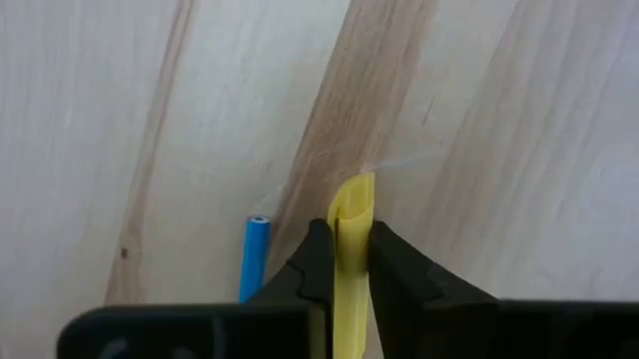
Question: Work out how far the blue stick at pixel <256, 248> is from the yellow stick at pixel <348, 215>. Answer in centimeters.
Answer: They're about 2.8 cm apart.

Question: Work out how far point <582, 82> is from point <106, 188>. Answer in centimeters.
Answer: They're about 13.9 cm apart.

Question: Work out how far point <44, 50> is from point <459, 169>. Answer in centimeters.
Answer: They're about 11.7 cm apart.

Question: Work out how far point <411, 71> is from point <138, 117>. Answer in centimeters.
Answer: They're about 7.6 cm apart.

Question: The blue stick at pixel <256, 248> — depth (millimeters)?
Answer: It's 94 mm away.

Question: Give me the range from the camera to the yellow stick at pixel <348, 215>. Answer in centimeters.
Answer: It's 9.3 cm away.

